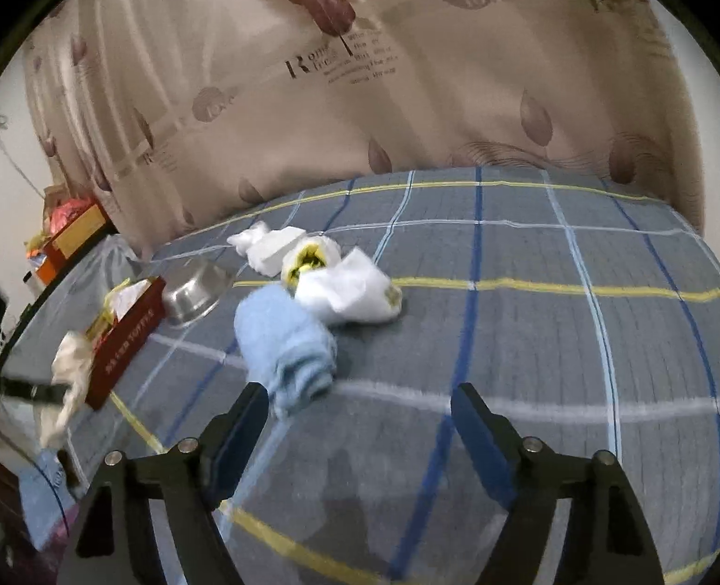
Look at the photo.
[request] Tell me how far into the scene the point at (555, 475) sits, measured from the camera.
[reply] 5.1 cm
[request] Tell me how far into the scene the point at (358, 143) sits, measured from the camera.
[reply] 43.3 cm
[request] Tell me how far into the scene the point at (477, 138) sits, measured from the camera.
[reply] 36.4 cm
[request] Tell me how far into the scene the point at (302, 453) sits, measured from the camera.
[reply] 14.8 cm
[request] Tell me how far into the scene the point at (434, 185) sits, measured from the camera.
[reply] 38.8 cm
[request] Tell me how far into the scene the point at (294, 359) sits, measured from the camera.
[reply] 17.2 cm
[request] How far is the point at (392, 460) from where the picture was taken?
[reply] 13.2 cm
